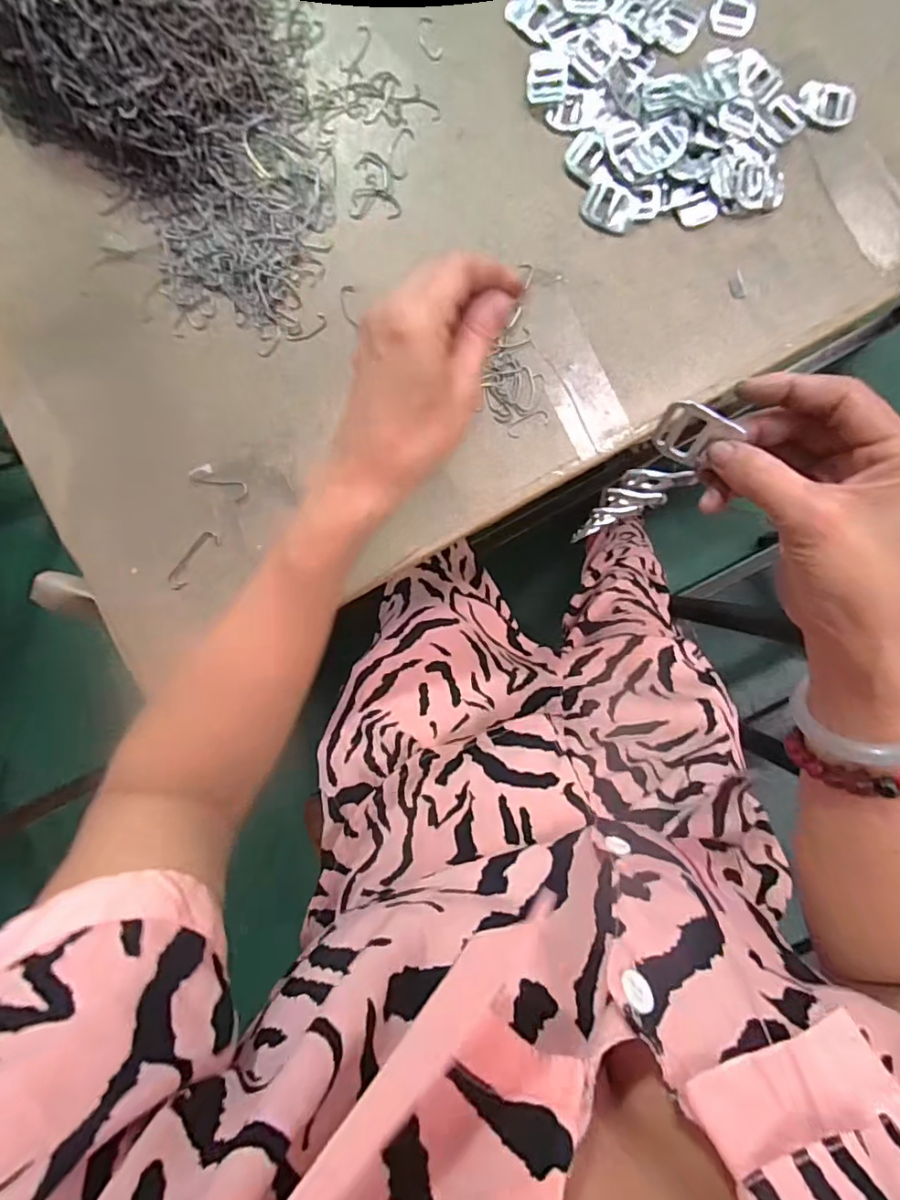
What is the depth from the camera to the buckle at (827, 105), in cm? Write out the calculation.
Edge pixels: (797, 101), (857, 101)
True size across the view ≈ 4.3 cm
Apparent size = 857 - 797 = 60 px
Focal length ≈ 560 px
Depth = focal length × true size / apparent size = 560 × 4.3 / 60 = 40.1 cm
